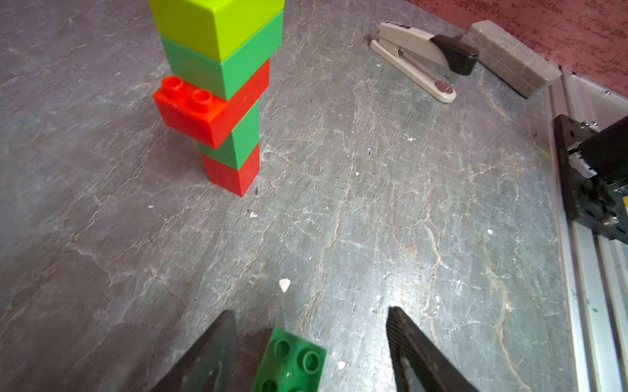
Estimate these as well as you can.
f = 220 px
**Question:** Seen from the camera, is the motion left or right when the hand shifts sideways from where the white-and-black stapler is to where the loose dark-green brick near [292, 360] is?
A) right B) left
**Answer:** B

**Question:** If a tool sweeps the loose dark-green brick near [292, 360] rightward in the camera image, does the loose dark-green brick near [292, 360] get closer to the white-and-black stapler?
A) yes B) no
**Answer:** A

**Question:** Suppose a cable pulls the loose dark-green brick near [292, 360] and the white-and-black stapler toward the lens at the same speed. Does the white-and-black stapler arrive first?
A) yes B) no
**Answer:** B

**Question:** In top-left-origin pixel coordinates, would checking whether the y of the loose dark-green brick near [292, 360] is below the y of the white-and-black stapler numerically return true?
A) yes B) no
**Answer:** B

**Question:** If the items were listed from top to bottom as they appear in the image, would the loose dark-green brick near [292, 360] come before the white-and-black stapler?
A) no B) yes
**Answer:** A

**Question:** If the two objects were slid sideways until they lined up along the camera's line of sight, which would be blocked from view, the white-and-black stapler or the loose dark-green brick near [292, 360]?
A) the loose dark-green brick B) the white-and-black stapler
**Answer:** B

